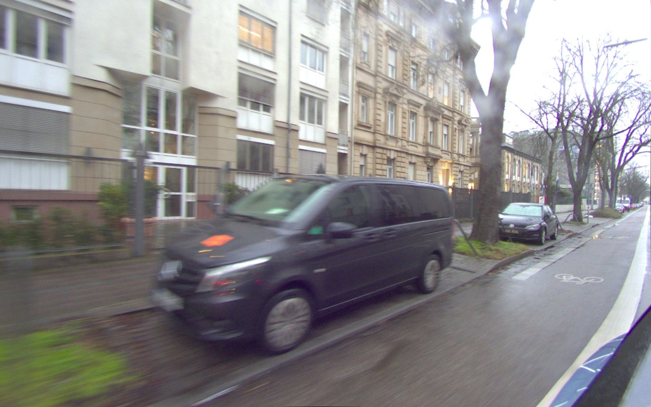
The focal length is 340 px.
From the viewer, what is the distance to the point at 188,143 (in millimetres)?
16607

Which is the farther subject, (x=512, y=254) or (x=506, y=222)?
(x=506, y=222)

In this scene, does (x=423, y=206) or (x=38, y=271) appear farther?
(x=38, y=271)

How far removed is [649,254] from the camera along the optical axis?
9.64m

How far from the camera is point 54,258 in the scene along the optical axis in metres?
5.94

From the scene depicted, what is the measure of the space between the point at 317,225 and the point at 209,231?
3.84 feet

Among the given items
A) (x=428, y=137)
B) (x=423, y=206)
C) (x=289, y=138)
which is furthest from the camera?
(x=428, y=137)

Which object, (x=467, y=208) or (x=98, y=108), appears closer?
(x=98, y=108)

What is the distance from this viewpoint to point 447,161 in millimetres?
30666

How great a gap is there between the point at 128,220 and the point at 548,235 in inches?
539

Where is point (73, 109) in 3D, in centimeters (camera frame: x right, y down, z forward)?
(-806, -282, 1095)

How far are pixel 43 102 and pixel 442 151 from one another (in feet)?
91.0

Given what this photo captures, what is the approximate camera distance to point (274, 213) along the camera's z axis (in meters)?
4.10

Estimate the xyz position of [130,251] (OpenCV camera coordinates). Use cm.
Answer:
(-395, 103, 698)

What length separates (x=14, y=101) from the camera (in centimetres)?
996

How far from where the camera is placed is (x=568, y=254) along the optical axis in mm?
9531

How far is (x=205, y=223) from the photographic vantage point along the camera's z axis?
412 cm

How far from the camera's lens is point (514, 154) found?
45059mm

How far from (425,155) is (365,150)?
8221 millimetres

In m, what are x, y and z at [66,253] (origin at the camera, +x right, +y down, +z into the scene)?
(-4.67, 0.95, 6.18)

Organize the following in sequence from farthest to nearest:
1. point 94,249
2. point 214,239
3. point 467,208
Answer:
1. point 467,208
2. point 94,249
3. point 214,239

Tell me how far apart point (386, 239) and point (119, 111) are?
1185 cm

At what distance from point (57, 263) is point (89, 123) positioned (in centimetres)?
705
